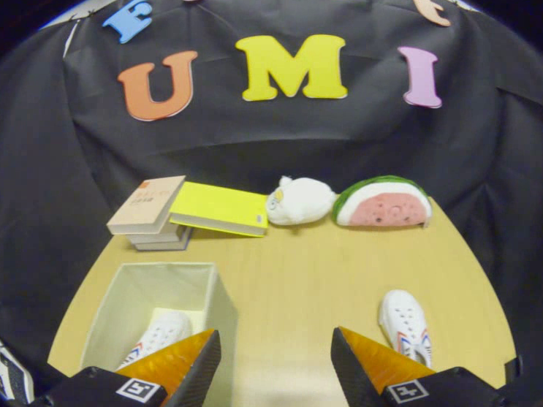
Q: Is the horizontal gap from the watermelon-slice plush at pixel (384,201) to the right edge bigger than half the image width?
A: no
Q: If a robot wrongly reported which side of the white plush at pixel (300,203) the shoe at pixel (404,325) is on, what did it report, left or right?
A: left
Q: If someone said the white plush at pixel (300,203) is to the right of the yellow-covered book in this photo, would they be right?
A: yes
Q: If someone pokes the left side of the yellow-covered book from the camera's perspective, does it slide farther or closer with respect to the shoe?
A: closer
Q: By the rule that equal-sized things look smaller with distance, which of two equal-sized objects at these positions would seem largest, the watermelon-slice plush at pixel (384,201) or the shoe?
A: the shoe
